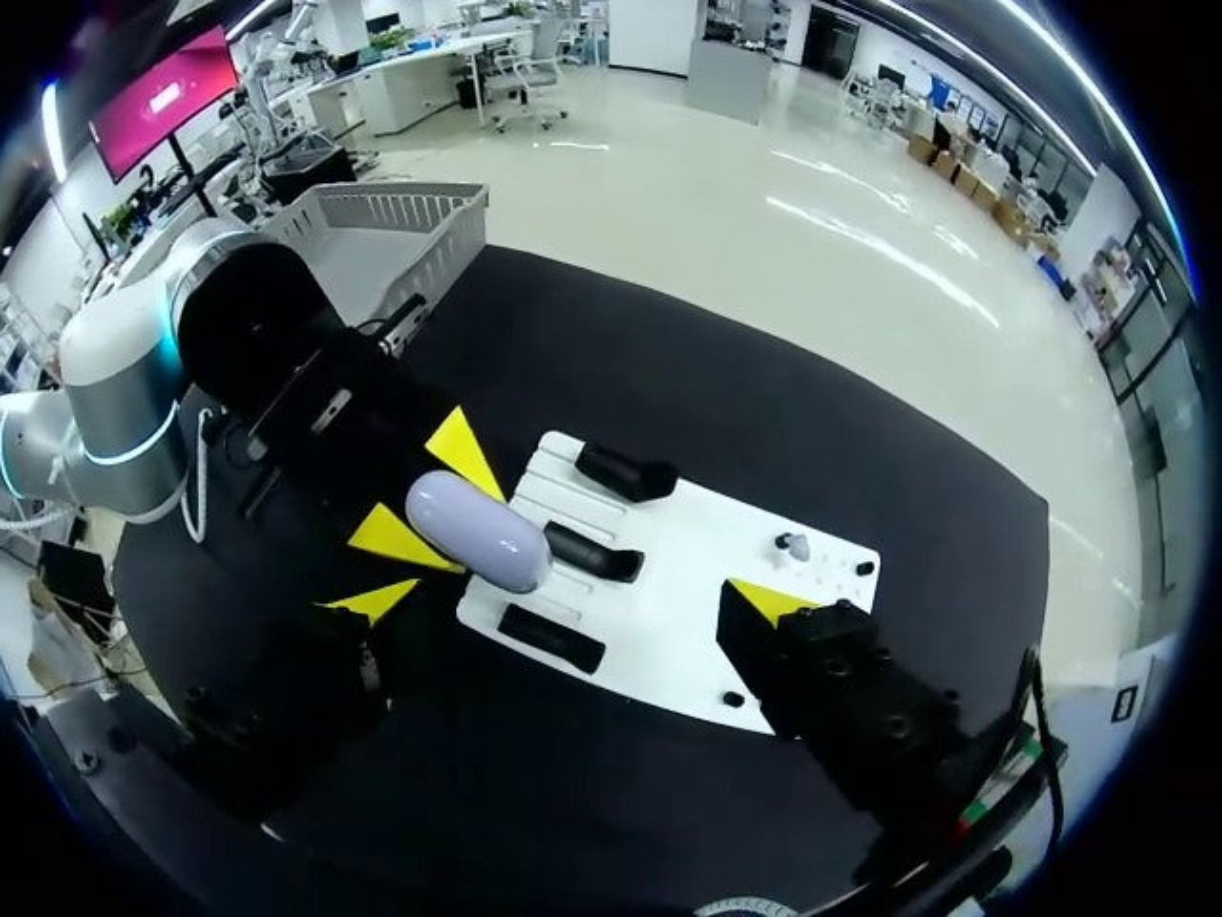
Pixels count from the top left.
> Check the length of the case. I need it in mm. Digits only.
50
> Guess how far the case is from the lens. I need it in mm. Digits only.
112
